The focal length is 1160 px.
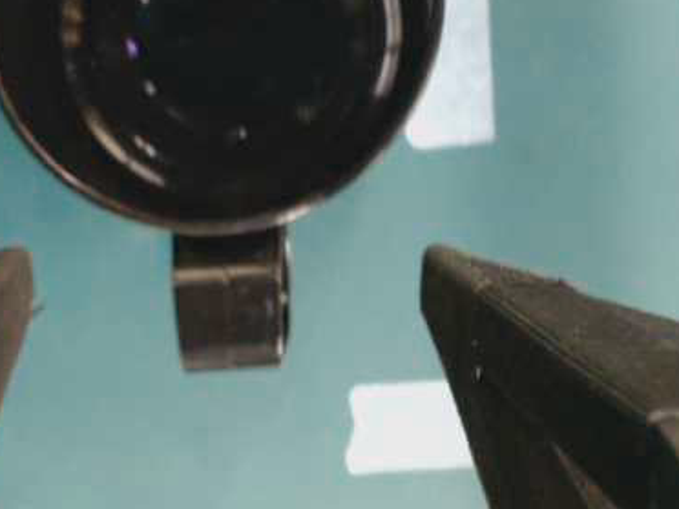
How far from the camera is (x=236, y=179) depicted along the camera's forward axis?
0.223 meters

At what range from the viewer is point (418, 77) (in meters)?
0.177

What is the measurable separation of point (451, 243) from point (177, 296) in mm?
83

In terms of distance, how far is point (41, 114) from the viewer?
7.44 inches

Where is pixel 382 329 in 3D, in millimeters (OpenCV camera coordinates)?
(9, 16, 244)

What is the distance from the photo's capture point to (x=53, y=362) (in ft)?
0.800

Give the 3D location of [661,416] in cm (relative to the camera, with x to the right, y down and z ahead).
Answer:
(2.5, 1.2, 9.2)

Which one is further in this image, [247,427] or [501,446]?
[247,427]

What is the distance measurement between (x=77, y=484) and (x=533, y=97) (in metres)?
0.125

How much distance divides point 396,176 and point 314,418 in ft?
0.176

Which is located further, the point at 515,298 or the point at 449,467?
the point at 449,467

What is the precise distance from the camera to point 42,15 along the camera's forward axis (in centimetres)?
20.2

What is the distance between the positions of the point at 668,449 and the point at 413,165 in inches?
6.18

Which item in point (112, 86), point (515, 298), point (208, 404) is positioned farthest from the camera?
point (208, 404)

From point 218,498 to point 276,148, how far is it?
2.98 inches

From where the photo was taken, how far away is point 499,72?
0.241 meters

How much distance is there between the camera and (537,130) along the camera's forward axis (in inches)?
9.52

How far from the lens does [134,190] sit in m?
0.200

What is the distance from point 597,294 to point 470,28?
0.061m

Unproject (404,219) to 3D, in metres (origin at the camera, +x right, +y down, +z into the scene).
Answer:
(0.013, -0.007, 0.243)

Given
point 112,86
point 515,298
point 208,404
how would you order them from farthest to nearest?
point 208,404
point 112,86
point 515,298

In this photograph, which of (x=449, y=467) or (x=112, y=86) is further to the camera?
(x=449, y=467)

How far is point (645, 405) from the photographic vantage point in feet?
0.308
